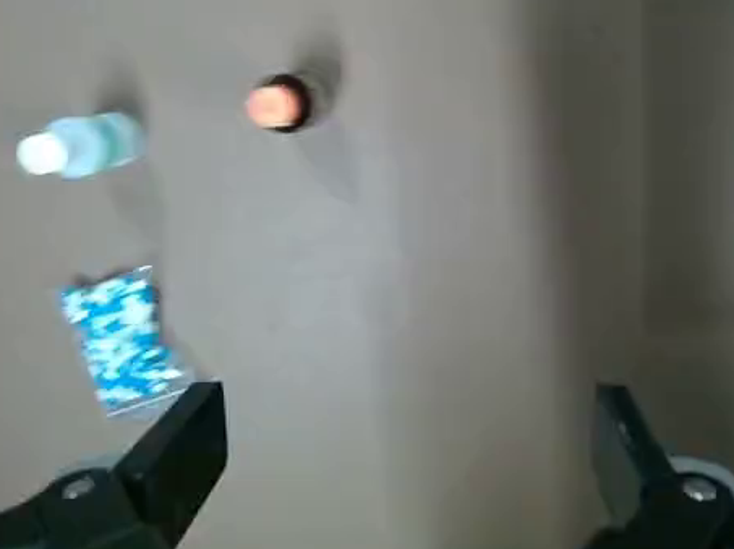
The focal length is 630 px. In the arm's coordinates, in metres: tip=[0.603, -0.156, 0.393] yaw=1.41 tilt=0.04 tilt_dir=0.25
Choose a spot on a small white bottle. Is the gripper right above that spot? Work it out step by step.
Small white bottle: at (78, 148)
Where the gripper would land: (438, 175)
Gap right in the image ≈ -0.267 m
Gap up in the image ≈ 0.032 m
Image right, in the arm's axes = (cos(yaw), sin(yaw)) = (cos(1.41), sin(1.41)) = (0.160, 0.987)
Image up, in the arm's axes = (-sin(yaw), cos(yaw)) = (-0.987, 0.160)
Move = gap right × image right + gap up × image up = -0.267 × (0.160, 0.987) + 0.032 × (-0.987, 0.160) = (-0.074, -0.258) m
New position = tip + move = (0.603, -0.156) + (-0.074, -0.258) = (0.529, -0.414) m
Distance to move = √((-0.074)² + (-0.258)²) = 0.268 m
Lined up (within 0.02 m)? 0.268 ≥ 0.02, so no
